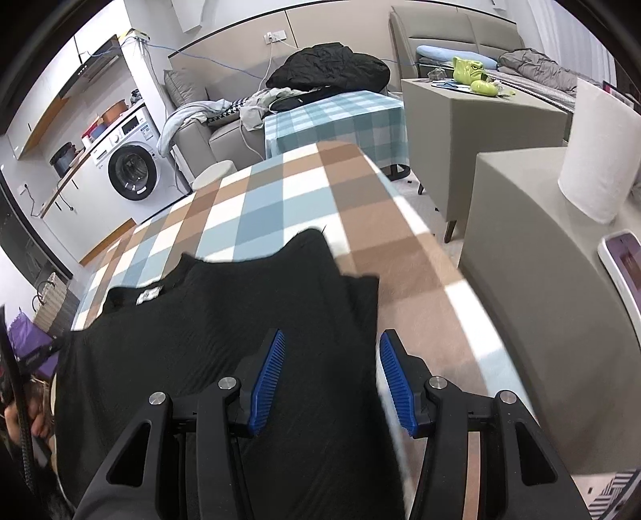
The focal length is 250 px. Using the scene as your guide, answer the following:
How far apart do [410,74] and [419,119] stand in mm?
1860

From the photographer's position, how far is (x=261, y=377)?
8.0 centimetres

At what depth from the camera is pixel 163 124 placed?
1.177 m

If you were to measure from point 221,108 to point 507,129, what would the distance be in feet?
5.341

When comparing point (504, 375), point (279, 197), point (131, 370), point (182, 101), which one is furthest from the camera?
point (182, 101)

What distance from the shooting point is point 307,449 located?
0.125 meters

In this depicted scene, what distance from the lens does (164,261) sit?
328 mm

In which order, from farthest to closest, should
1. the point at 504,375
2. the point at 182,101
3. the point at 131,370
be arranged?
the point at 182,101 > the point at 131,370 > the point at 504,375

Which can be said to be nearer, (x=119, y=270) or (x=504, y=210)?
(x=504, y=210)

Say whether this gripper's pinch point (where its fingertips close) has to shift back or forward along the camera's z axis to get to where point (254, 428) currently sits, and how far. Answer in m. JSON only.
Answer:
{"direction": "back", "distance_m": 0.068}

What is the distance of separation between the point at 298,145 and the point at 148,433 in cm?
100.3

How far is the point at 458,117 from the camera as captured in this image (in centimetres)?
44.0

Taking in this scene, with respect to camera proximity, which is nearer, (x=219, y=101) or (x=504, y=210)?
(x=504, y=210)

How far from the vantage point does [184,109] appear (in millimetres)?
1103

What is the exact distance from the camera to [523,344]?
21.3 centimetres

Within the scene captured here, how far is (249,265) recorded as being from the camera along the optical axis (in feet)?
0.806

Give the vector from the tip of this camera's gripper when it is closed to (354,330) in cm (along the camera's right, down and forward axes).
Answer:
(1.6, 0.2, 4.4)

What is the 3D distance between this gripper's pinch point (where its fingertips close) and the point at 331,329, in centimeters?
4.9

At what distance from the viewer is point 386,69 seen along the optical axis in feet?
3.606

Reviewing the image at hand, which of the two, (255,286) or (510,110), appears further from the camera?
(510,110)

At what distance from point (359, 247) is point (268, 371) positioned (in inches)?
6.79

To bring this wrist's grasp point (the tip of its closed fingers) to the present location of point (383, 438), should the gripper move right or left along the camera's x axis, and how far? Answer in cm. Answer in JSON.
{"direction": "right", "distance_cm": 3.3}

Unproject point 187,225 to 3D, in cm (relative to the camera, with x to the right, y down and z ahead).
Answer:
(-25.4, -9.1, 37.6)

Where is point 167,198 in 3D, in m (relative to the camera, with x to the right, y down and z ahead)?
(-1.348, -0.648, 1.631)

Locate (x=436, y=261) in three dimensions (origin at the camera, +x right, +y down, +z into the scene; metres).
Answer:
(0.095, -0.013, 0.206)

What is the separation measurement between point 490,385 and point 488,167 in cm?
21.8

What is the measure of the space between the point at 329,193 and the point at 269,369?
0.880ft
